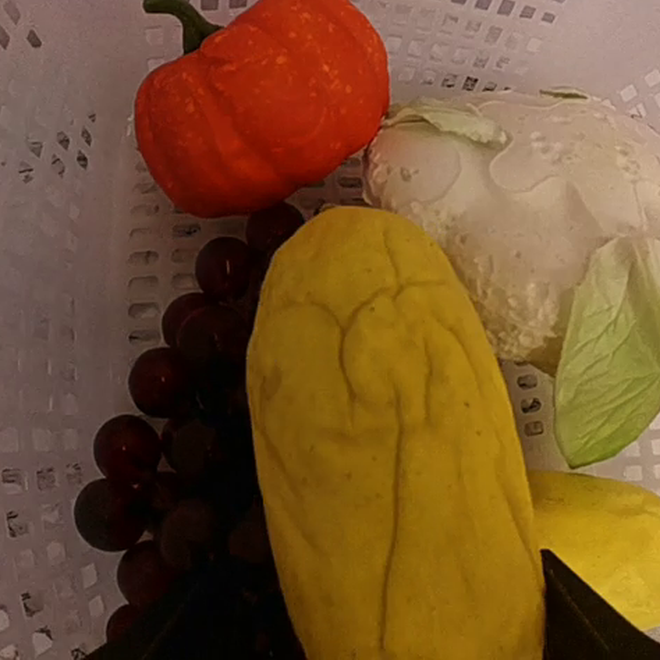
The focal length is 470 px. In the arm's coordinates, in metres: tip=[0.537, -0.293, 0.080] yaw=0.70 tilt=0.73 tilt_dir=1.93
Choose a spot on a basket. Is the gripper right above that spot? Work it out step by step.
Basket: at (55, 255)
Spot straight below the gripper: (376, 579)
Offset right in the image ≈ -0.091 m
Offset up in the image ≈ 0.083 m
Image right, in the arm's axes = (cos(yaw), sin(yaw)) = (cos(0.70), sin(0.70)) = (0.765, 0.644)
Image up, in the arm's axes = (-sin(yaw), cos(yaw)) = (-0.644, 0.765)
Move = offset right × image right + offset up × image up = -0.091 × (0.765, 0.644) + 0.083 × (-0.644, 0.765) = (-0.123, 0.005) m
Target = tip + move = (0.537, -0.293) + (-0.123, 0.005) = (0.414, -0.288) m
Length of the move = √((-0.123)² + 0.005²) = 0.123 m
Lined up (within 0.02 m)? 0.123 ≥ 0.02, so no
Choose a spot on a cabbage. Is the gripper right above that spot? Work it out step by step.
Cabbage: at (560, 206)
Spot straight below the gripper: (376, 579)
Offset right in the image ≈ 0.045 m
Offset up in the image ≈ 0.086 m
Image right, in the arm's axes = (cos(yaw), sin(yaw)) = (cos(0.70), sin(0.70)) = (0.765, 0.644)
Image up, in the arm's axes = (-sin(yaw), cos(yaw)) = (-0.644, 0.765)
Move = offset right × image right + offset up × image up = 0.045 × (0.765, 0.644) + 0.086 × (-0.644, 0.765) = (-0.021, 0.095) m
Target = tip + move = (0.537, -0.293) + (-0.021, 0.095) = (0.516, -0.198) m
Length of the move = √((-0.021)² + 0.095²) = 0.097 m
Lined up (within 0.02 m)? 0.097 ≥ 0.02, so no
